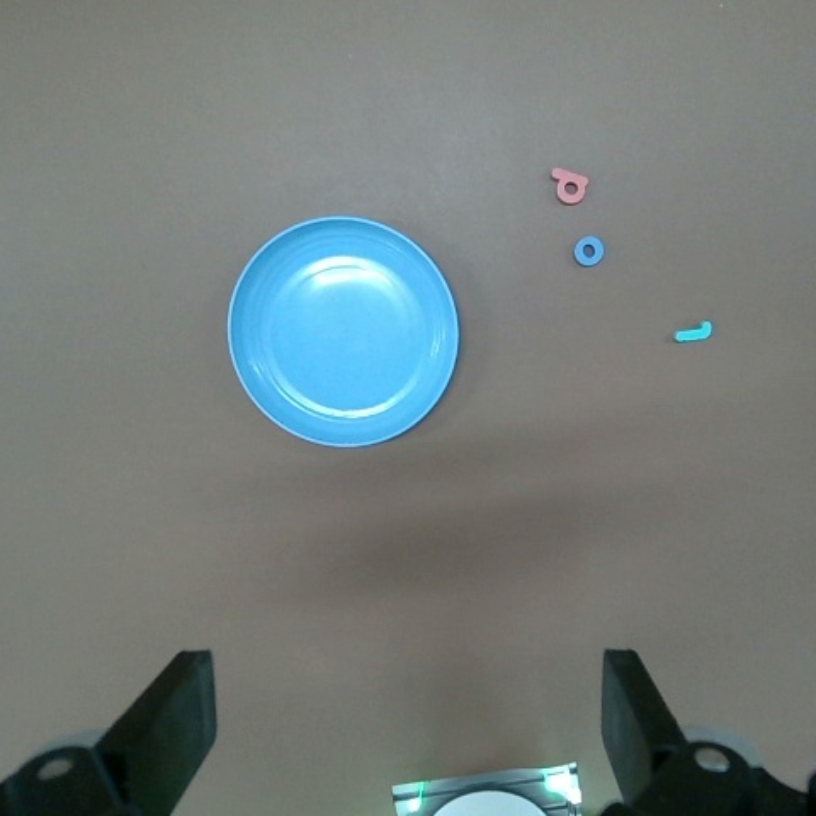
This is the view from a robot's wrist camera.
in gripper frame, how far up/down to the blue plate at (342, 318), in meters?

Up: 0.110 metres.

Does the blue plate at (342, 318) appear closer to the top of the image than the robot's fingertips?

Yes.

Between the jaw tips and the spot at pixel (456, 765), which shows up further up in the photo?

The jaw tips.

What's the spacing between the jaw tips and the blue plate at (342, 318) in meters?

0.449 metres.

